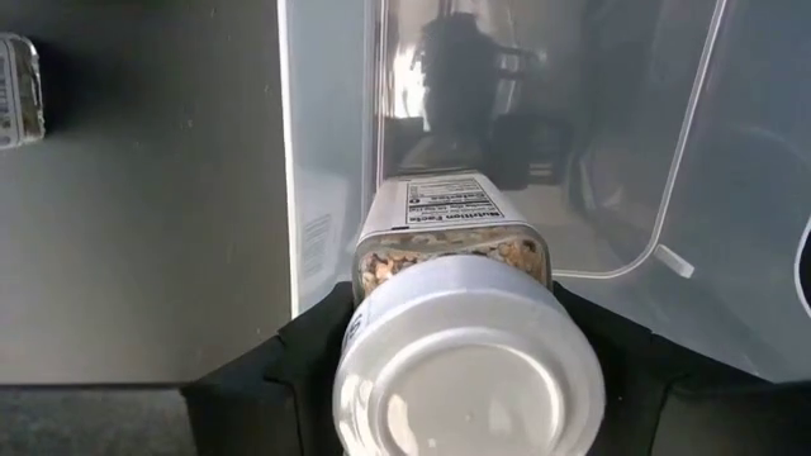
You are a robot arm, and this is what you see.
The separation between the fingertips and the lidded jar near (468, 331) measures 0.048 m.
